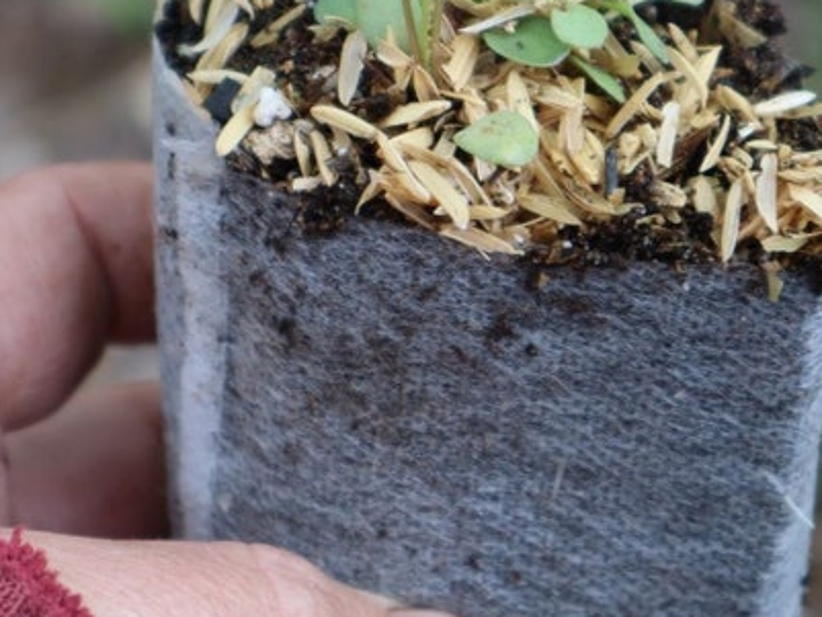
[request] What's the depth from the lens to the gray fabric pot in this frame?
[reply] roughly 0.239 m
